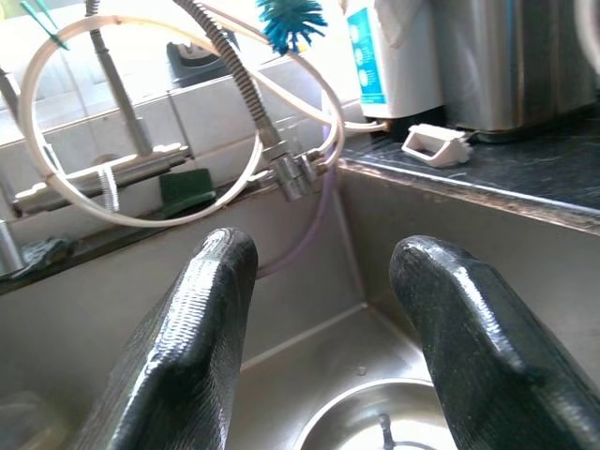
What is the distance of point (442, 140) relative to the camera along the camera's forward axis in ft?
1.065

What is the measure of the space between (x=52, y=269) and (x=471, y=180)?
411 mm

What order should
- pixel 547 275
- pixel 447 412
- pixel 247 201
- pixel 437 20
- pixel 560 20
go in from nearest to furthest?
pixel 447 412
pixel 547 275
pixel 560 20
pixel 437 20
pixel 247 201

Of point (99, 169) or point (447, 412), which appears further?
point (99, 169)

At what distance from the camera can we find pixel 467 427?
0.224ft

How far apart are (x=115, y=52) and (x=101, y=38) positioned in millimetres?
47

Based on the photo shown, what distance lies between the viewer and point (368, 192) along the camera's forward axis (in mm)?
410

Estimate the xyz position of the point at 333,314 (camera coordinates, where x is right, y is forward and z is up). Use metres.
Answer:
(0.044, 0.542, -0.127)

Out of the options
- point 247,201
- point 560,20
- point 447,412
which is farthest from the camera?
point 247,201

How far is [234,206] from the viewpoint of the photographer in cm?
44.7

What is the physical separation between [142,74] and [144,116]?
0.301 ft

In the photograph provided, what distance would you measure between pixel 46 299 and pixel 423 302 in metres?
0.438

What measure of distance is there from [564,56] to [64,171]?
514 mm

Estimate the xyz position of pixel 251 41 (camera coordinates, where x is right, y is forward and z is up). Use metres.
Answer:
(-0.047, 0.343, 0.170)

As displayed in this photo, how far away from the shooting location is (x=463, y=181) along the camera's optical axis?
0.287 m

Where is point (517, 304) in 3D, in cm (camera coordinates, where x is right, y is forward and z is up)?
(3.7, 6.4, -1.3)

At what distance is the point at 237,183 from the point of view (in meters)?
0.441

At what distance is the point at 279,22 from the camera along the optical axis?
0.318m

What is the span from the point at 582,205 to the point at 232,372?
0.732 feet

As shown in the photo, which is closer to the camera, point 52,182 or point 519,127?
point 519,127

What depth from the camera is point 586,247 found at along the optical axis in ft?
0.676

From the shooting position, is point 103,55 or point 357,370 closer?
point 103,55

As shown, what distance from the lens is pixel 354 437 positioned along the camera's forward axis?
1.177ft
